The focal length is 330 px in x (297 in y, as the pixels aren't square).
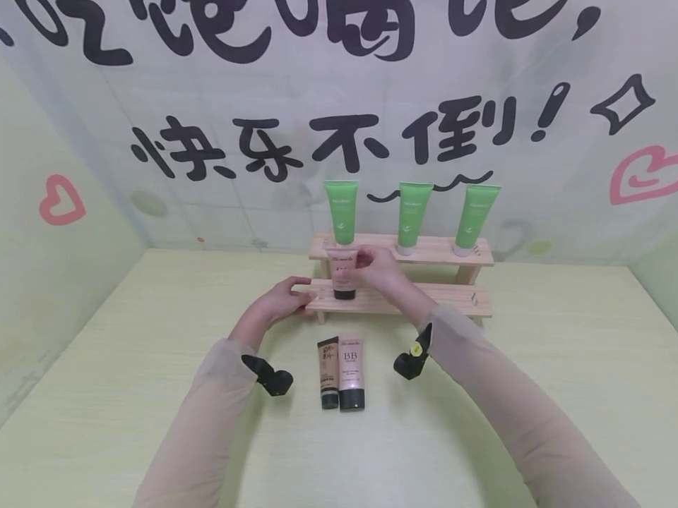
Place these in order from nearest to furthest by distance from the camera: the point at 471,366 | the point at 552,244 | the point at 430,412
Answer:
the point at 471,366 < the point at 430,412 < the point at 552,244

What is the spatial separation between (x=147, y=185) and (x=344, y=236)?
0.35 metres

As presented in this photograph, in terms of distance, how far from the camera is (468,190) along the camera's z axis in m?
0.42

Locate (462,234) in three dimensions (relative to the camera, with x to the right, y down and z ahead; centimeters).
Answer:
(18.3, -3.1, 47.2)

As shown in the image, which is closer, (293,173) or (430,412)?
(430,412)

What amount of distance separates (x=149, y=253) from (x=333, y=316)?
417mm

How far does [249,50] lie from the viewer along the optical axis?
14.96 inches

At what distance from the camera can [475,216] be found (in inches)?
17.61

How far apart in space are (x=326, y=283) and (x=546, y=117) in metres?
0.42

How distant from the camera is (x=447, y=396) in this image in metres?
0.44

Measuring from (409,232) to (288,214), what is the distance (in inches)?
9.10

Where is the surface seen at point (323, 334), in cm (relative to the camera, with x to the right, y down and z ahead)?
(-2.5, 14.6, 54.4)

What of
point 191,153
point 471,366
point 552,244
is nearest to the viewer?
point 471,366

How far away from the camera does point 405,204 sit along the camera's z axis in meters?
0.45

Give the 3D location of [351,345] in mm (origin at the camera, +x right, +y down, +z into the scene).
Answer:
(20, 155, 505)

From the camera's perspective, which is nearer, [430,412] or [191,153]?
[430,412]

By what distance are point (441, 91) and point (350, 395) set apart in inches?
18.24

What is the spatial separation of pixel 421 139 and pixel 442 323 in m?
0.28

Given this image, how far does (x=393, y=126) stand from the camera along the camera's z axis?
434mm

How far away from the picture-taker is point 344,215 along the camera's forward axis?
0.48 meters

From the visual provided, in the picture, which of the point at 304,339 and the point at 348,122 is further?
the point at 304,339

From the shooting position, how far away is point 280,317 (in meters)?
0.47

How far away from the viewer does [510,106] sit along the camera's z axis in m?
0.41
